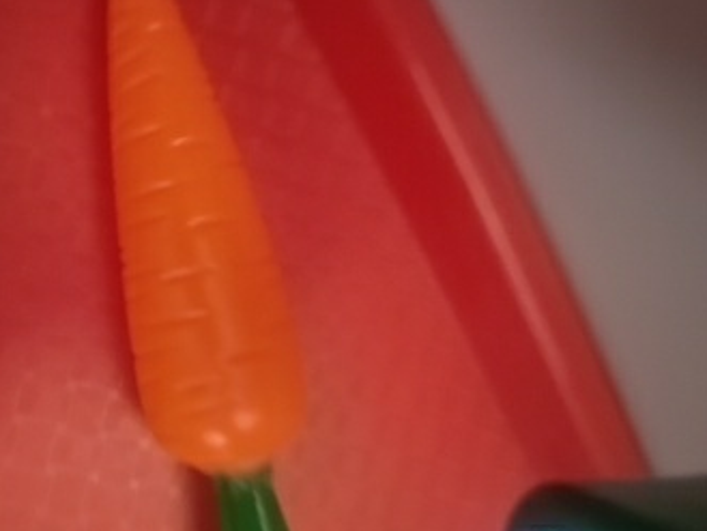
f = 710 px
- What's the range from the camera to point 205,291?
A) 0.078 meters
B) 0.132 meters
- B
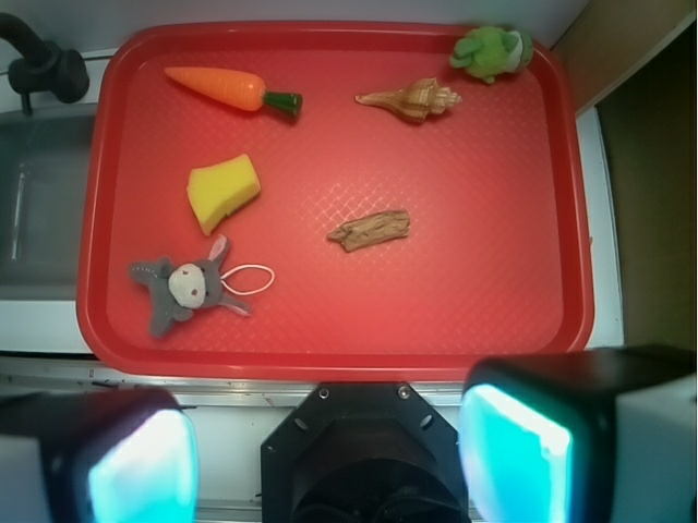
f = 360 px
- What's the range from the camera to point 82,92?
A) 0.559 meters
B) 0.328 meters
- B
